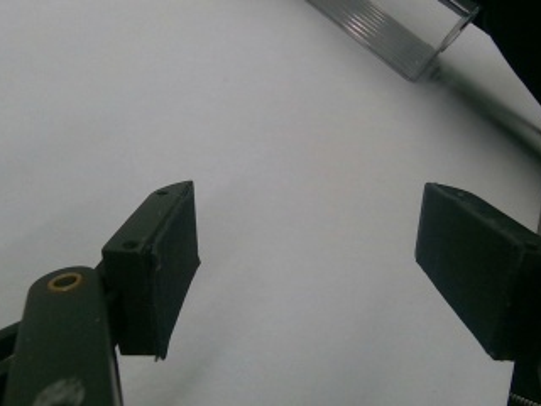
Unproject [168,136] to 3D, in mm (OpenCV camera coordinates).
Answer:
(-58, -38, 208)

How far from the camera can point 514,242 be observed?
0.236ft

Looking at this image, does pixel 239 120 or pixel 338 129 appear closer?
pixel 239 120

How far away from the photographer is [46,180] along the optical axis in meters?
0.17

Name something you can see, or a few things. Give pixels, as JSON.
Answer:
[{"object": "clear ribbed strip", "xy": [386, 32]}]

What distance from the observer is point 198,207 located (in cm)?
19.1

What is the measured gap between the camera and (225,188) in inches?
7.99

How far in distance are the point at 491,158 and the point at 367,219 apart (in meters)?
0.17

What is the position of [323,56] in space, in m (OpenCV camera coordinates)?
(0.045, -0.125, 0.311)

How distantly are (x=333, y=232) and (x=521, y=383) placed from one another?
13.2 centimetres

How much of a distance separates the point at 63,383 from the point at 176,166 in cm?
15.9

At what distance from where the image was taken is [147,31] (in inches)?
9.85

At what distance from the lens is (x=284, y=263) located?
0.627 ft

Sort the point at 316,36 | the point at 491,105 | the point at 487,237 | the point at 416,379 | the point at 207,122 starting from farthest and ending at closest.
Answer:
the point at 491,105 → the point at 316,36 → the point at 207,122 → the point at 416,379 → the point at 487,237

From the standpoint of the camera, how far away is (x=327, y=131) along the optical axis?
261mm

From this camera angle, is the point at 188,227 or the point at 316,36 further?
the point at 316,36

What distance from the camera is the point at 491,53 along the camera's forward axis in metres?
0.45

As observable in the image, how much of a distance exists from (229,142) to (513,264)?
0.570 feet
